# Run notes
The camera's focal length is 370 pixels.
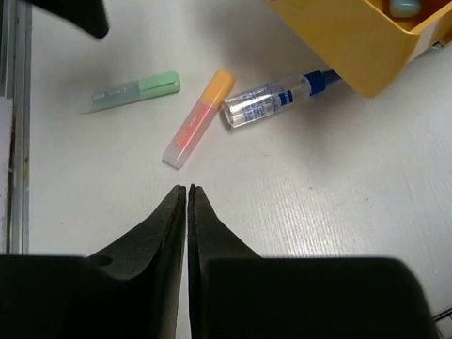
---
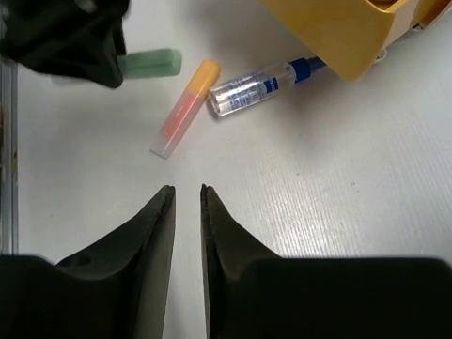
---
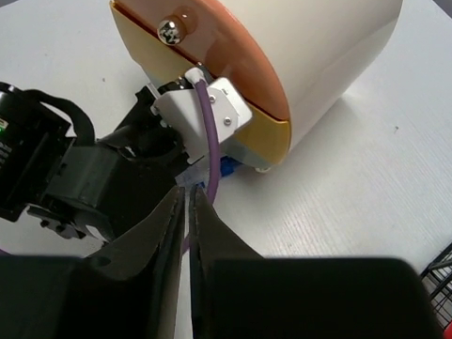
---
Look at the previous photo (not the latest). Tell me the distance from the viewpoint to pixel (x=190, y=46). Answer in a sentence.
The camera is separated from pixel (x=190, y=46) by 16.7 inches.
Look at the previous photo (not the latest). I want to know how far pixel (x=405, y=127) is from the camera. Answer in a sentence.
Pixel (x=405, y=127) lies at roughly 15.0 inches from the camera.
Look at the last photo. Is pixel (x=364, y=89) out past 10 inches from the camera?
Yes.
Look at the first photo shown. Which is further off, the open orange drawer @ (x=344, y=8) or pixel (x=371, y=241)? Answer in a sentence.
Comparing the open orange drawer @ (x=344, y=8) with pixel (x=371, y=241), the object at greater depth is pixel (x=371, y=241).
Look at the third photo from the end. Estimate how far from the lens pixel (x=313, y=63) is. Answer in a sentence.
The estimated depth of pixel (x=313, y=63) from the camera is 16.3 inches.
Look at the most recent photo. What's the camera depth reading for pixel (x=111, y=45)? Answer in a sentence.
Relative to the camera, pixel (x=111, y=45) sits at a depth of 22.1 inches.
